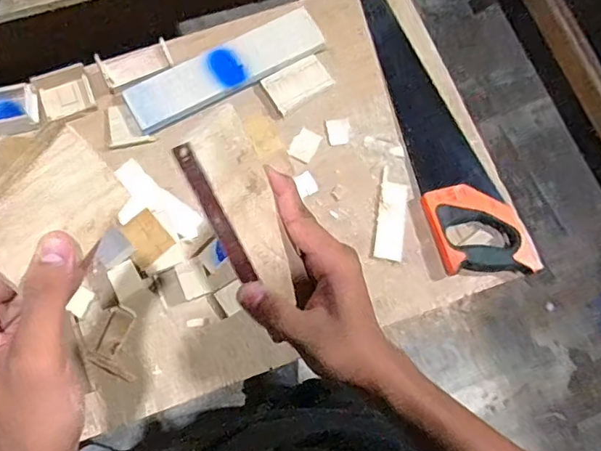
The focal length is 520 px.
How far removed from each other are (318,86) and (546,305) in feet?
3.61

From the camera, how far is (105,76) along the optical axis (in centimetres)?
73.5

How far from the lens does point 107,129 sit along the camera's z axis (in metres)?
0.76

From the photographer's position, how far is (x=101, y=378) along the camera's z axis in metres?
0.67

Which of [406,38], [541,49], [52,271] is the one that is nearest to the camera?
[52,271]

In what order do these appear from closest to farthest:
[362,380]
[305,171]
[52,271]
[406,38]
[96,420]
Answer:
[52,271], [362,380], [96,420], [305,171], [406,38]

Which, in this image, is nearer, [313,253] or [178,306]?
[313,253]

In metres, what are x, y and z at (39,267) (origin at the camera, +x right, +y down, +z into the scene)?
(-0.125, 0.020, 0.235)

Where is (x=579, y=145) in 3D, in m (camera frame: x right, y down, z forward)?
(0.845, -0.246, 1.748)

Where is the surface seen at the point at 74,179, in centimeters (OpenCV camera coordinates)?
(-11.4, -2.3, 24.9)

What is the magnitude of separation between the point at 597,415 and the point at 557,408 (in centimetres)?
10.0

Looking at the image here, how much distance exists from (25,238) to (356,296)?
8.64 inches

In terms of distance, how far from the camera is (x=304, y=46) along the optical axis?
0.81 metres

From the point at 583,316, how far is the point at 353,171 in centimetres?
110.3

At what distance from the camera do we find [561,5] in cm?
154.7

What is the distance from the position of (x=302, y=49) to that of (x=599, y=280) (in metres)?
1.24

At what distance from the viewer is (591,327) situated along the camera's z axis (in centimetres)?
157.0

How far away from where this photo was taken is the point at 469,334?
1.53 metres

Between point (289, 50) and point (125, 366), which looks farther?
point (289, 50)

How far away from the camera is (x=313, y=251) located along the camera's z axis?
36.0 centimetres

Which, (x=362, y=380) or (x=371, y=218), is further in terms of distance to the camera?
(x=371, y=218)

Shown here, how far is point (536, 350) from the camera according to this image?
60.89 inches

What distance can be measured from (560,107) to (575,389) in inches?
31.83
